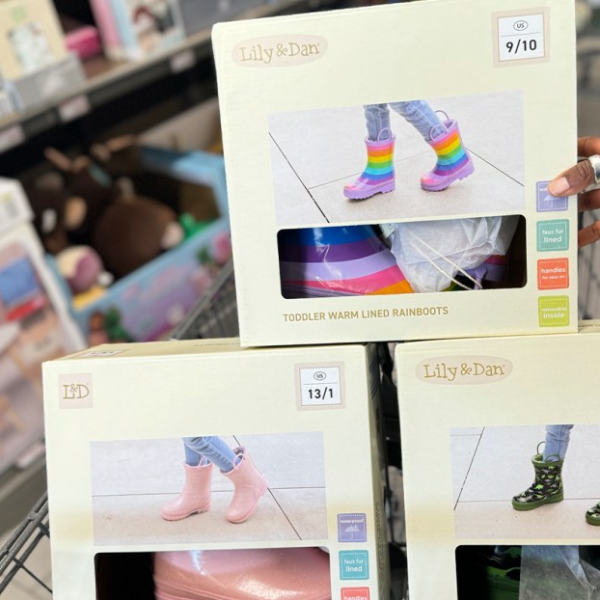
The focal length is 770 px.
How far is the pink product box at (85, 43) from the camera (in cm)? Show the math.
Opposite edges: (68, 49), (99, 37)
True size ~ 9.6 cm
Apparent size = sqrt((99 - 68)**2 + (49 - 37)**2) = 33 px
Distance from the camera = focal length * true size / apparent size = 770 * 9.6 / 33 = 224.0 cm
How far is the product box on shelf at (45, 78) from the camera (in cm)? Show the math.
Opposite edges: (11, 99), (82, 66)
True size ~ 19.9 cm
Apparent size = sqrt((82 - 11)**2 + (99 - 66)**2) = 78 px
Distance from the camera = focal length * true size / apparent size = 770 * 19.9 / 78 = 196.4 cm
